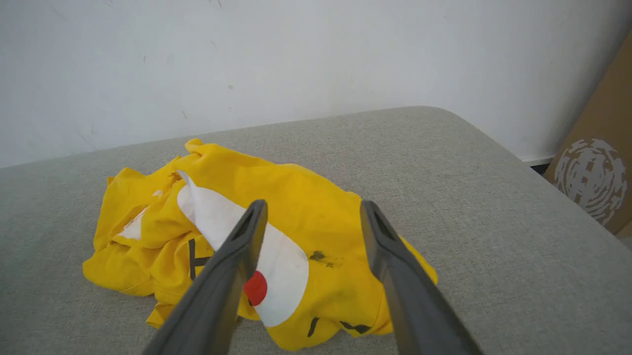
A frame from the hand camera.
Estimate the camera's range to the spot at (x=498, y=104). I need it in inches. 25.1 in
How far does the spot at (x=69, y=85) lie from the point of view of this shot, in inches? 19.6 in
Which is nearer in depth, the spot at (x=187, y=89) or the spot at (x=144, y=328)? the spot at (x=144, y=328)
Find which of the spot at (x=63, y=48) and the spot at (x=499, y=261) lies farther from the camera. the spot at (x=63, y=48)
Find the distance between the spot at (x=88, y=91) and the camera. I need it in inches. 20.1 in
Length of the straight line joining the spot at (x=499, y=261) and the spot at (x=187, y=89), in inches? 24.0 in
